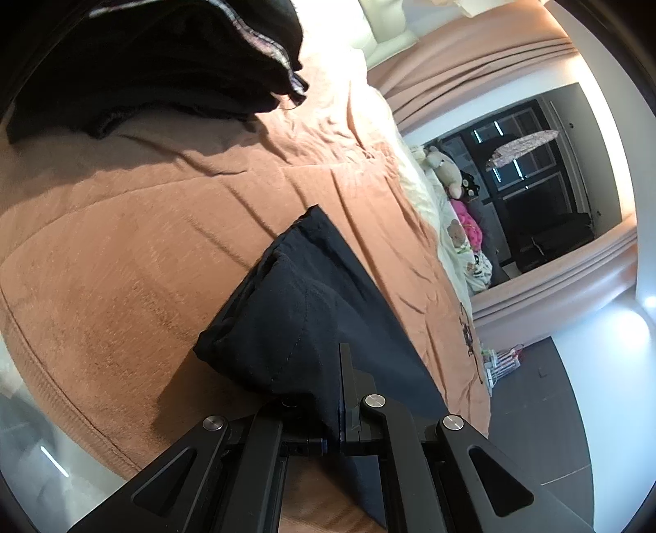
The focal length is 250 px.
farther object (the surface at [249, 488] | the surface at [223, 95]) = The surface at [223, 95]
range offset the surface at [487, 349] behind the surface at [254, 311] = 154.4 cm
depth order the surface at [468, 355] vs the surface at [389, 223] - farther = The surface at [468, 355]
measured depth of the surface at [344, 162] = 51.2 cm
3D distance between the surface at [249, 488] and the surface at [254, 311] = 6.8 cm
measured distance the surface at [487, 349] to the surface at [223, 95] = 209.5 cm
